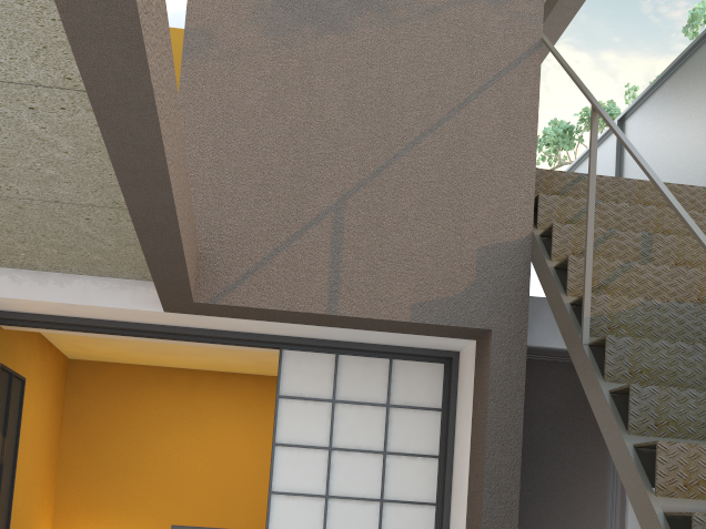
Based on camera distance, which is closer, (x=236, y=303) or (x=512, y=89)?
(x=236, y=303)

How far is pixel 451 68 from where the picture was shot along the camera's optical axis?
4.99 metres

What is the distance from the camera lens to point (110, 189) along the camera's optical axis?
11.4ft

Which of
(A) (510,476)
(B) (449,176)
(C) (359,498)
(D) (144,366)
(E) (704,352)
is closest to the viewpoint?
(E) (704,352)

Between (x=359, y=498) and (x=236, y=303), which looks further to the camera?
(x=359, y=498)

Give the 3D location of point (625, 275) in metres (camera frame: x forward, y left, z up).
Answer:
(4.33, -1.19, -0.05)

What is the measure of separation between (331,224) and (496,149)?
0.91 m

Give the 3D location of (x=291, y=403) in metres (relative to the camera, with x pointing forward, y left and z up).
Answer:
(5.27, 0.33, -0.75)

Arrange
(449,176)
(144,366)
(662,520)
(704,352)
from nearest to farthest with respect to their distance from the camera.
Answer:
1. (662,520)
2. (704,352)
3. (449,176)
4. (144,366)

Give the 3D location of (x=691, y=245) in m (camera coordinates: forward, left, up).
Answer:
(4.67, -1.59, 0.08)

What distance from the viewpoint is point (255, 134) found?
4.78 m

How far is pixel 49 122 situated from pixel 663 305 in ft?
8.22

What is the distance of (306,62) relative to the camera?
4.90 meters

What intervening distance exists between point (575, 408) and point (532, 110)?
5.02ft

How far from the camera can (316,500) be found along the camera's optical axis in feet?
16.9

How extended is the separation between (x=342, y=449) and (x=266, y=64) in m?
2.01

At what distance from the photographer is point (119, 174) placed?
113 inches

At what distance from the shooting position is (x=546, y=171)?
17.0 ft

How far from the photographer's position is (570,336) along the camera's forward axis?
4089 millimetres

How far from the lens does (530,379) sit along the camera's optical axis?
5089 mm

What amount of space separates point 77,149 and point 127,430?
5.00 metres

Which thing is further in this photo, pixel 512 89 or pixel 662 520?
pixel 512 89

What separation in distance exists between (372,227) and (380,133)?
1.53ft
